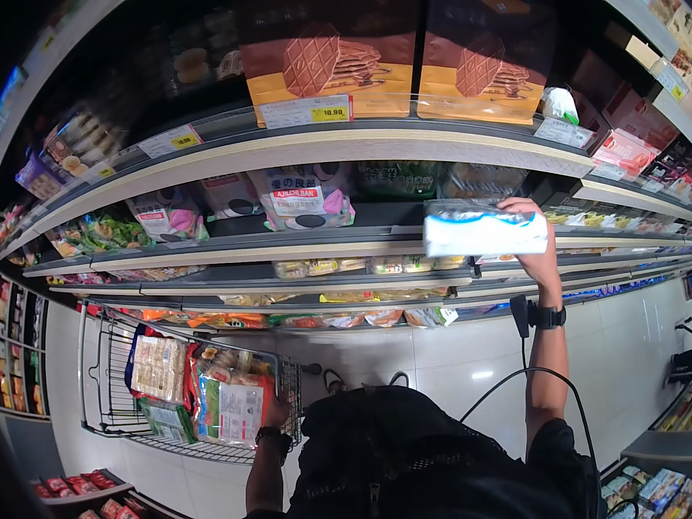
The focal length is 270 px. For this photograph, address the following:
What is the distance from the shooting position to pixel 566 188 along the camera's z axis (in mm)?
321

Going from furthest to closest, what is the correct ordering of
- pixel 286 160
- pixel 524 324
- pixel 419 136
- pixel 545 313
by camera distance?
1. pixel 524 324
2. pixel 545 313
3. pixel 286 160
4. pixel 419 136

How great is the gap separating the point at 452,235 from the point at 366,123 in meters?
0.160

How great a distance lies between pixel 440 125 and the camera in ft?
0.827

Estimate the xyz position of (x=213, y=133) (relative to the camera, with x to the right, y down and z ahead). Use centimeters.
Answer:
(-16.4, -15.1, 26.8)

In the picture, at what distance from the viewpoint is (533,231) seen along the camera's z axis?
262 millimetres

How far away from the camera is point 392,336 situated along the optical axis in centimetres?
145.3

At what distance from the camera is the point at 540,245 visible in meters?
0.261

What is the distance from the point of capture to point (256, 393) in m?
0.727

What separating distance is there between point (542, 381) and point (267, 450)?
21.57 inches

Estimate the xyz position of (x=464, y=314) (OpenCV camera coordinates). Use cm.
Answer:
(58.4, 27.3, 121.5)

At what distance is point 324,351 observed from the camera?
4.749 feet

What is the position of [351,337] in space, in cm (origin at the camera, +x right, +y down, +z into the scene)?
(2.9, 43.6, 144.7)

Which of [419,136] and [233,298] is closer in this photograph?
[419,136]

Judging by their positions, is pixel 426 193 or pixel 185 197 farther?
pixel 426 193

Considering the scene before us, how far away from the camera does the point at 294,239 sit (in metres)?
0.526

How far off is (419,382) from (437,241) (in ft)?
4.222

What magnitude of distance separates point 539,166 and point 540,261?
135mm

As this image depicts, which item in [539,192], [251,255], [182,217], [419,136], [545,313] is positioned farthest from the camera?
[251,255]

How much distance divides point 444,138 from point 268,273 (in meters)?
0.631

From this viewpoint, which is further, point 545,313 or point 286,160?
point 545,313

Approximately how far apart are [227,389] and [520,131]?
2.998 ft

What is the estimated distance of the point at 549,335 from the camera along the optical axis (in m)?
0.306
